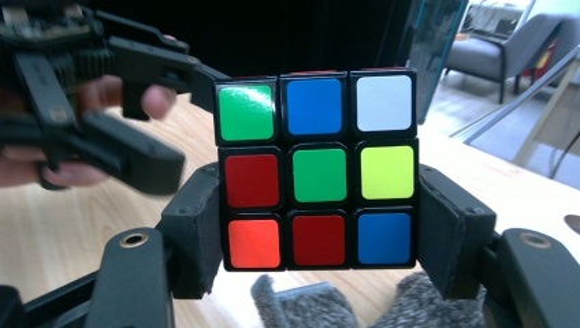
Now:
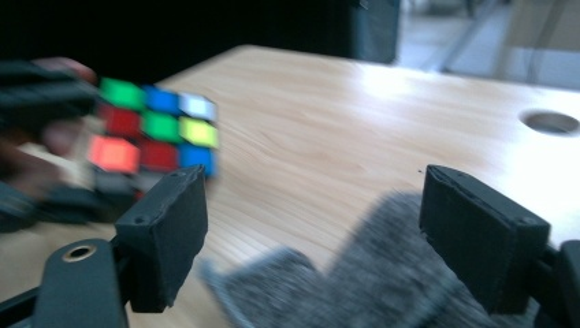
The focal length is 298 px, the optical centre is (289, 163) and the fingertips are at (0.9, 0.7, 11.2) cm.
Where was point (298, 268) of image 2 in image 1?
[337, 307]
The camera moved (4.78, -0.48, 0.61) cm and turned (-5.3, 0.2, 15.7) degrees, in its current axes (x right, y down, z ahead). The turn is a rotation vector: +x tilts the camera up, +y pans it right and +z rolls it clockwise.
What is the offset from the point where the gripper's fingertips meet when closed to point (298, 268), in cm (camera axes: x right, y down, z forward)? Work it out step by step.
In image 1: (337, 307)
Lens distortion: small
Corrected for the turn = (337, 307) rotated by (5.3, -0.2, -15.7) degrees = (366, 257)
Parallax in x = 366 - 298 = 68 px
Pixels from centre = 366 - 289 = 77 px
Depth = (focal length * move right - pixels from centre * move ahead) / parallax = (298 * 4.78 - 77 * 0.61) / 68 = (1424.44 - 46.97) / 68 = 1377.47 / 68 = 20.3 cm
Right of the camera = (x - centre x) * depth / focal length = (298 - 289) * 20.3 / 298 = 0.6 cm
Down from the camera = (y - centre y) * depth / focal length = (268 - 163) * 20.3 / 298 = 7.2 cm
From the fingertips = (right, down, depth) - fingertips = (0.6, 7.2, 20.3) - (0.9, 0.7, 11.2) = (-0.3, 6.5, 9.1) cm
Between the fingers? no
